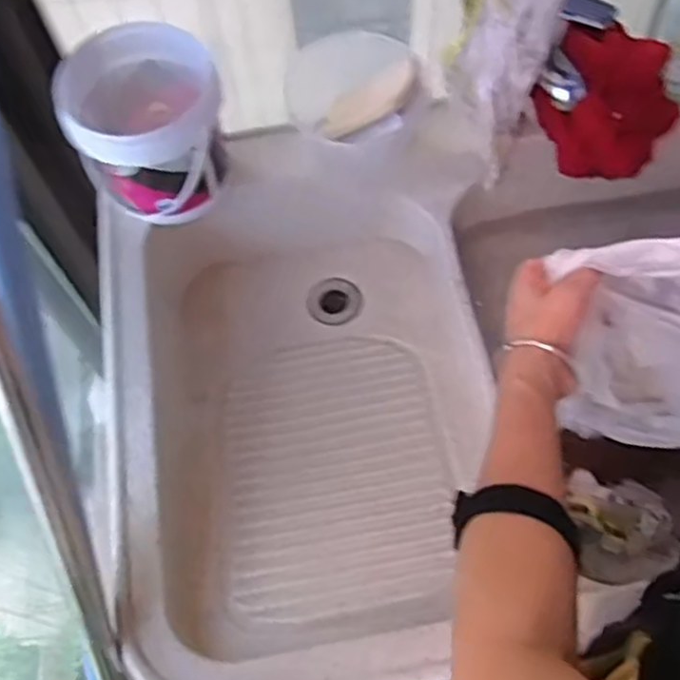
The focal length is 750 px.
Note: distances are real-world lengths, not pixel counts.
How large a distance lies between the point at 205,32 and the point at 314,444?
1.738 ft

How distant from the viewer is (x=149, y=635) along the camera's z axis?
592mm

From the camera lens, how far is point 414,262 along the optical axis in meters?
0.92

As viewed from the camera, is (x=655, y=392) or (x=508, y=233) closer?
(x=655, y=392)

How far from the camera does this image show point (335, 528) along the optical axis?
27.05 inches

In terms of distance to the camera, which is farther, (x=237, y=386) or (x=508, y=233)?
(x=508, y=233)

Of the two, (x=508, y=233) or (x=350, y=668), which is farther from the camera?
(x=508, y=233)

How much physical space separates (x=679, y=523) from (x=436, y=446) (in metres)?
0.28

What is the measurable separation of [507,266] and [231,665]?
0.58 meters

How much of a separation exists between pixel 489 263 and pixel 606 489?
325 millimetres

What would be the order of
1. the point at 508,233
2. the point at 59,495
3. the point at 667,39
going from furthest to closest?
1. the point at 508,233
2. the point at 667,39
3. the point at 59,495

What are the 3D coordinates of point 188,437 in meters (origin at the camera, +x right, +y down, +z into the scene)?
(-0.152, 0.101, 0.754)

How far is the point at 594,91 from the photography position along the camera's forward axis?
0.75m

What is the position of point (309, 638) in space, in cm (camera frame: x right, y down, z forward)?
(-2.6, 25.2, 61.5)

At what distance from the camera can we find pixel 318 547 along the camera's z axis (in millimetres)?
675

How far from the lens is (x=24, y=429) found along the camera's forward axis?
51.4 cm

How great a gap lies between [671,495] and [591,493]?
0.309 feet

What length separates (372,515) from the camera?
69.2cm

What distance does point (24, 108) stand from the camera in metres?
0.74

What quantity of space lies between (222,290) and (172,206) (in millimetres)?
132

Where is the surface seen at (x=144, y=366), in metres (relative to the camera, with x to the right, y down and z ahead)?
(-0.186, 0.027, 0.715)

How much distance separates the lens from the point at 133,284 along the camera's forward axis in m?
0.77

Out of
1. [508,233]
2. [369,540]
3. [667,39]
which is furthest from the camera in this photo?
[508,233]
